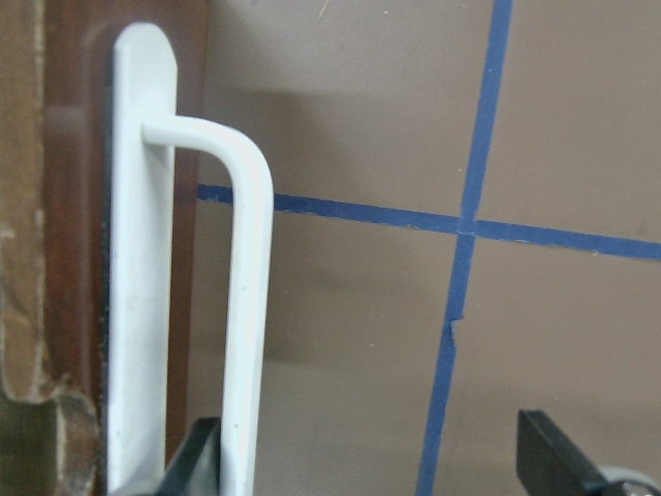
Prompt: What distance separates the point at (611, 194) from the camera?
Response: Roughly 0.257 m

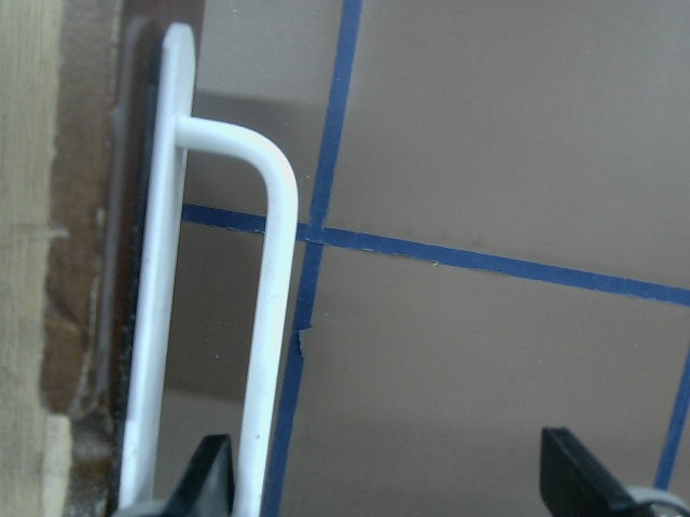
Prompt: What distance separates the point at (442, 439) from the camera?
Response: Roughly 0.297 m

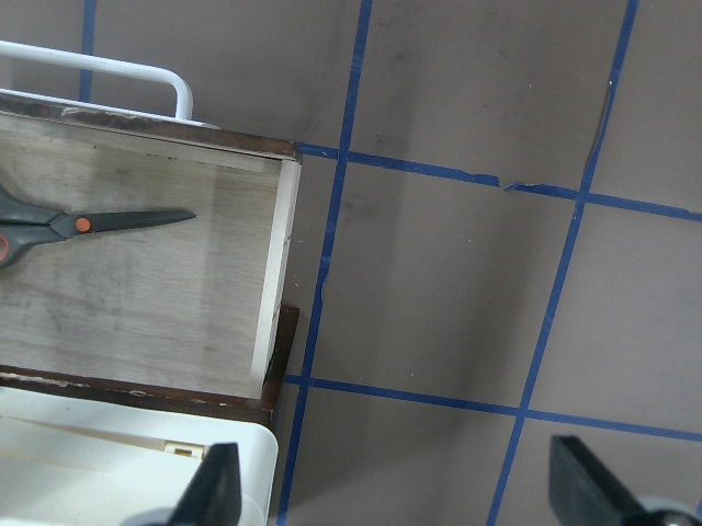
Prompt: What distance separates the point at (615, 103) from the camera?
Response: Roughly 0.475 m

